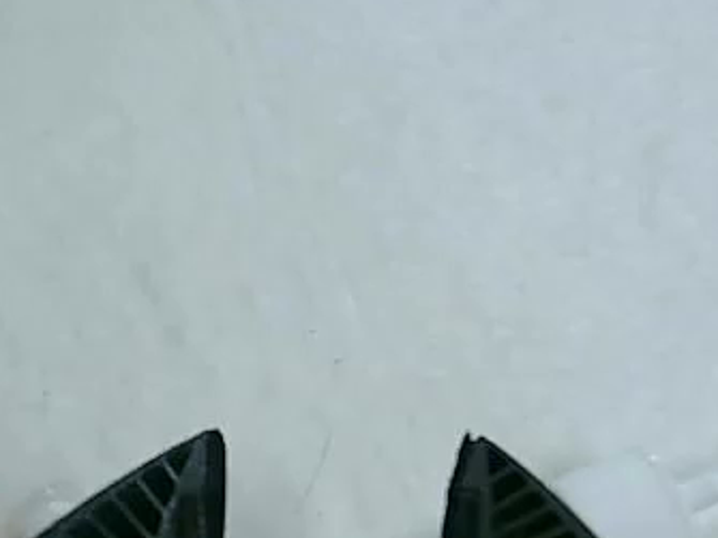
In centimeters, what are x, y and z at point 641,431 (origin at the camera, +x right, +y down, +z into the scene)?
(5.6, 3.3, 19.9)

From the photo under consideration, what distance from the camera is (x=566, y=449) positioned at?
19.8cm

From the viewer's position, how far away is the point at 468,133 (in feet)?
0.792

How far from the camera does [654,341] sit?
0.688 feet

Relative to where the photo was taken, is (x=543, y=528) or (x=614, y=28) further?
(x=614, y=28)

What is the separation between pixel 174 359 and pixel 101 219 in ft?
0.146

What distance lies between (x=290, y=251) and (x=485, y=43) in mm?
76

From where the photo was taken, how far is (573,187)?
232mm

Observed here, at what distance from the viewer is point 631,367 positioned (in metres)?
0.207

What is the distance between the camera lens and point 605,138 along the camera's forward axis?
239 millimetres

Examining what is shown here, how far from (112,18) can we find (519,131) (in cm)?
11.6

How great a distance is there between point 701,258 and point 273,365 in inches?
3.74

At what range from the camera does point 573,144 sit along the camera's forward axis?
9.38 inches

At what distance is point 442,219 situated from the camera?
0.752ft

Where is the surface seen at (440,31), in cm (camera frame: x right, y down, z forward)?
(2.0, -6.0, 25.8)

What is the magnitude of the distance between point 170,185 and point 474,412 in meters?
0.094

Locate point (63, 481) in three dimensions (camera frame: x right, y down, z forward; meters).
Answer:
(-0.064, 0.046, 0.204)

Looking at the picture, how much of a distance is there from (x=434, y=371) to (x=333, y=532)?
0.134 ft

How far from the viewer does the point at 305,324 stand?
0.217 meters
